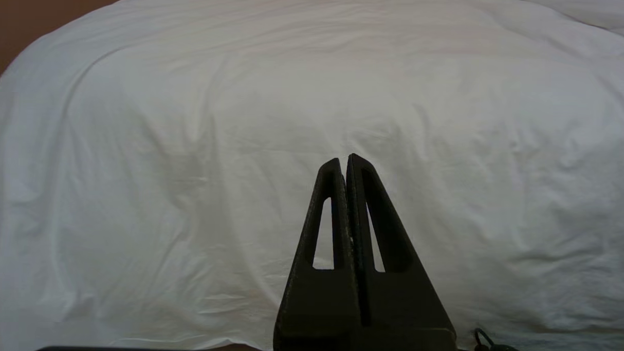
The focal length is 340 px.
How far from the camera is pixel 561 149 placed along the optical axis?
1.485 feet

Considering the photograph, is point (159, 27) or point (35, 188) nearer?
point (35, 188)

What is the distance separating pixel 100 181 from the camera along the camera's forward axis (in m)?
0.480

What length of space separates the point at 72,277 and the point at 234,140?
31.8cm

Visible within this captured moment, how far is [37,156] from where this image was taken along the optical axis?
0.479m

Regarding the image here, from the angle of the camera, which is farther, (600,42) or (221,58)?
(600,42)

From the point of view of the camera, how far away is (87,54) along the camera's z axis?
54.7cm

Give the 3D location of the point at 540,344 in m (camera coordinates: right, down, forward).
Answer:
(0.381, 0.281, 0.542)

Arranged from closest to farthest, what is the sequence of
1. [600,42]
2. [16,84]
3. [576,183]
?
[576,183]
[16,84]
[600,42]

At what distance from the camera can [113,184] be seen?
480mm

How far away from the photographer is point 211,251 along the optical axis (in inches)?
19.93

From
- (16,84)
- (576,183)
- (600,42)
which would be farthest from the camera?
(600,42)

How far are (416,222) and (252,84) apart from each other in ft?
1.015

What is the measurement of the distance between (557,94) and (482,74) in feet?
0.348

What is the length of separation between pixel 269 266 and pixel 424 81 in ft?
1.182

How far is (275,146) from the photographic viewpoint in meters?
0.467

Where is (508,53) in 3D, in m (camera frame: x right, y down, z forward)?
(0.349, -0.217, 0.592)

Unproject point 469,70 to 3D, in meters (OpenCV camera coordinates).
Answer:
(0.249, -0.166, 0.529)

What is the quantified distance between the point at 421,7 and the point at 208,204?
2.848ft

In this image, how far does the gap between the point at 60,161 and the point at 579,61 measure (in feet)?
2.734

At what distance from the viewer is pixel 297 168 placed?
1.529 feet

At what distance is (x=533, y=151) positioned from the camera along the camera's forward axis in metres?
0.457
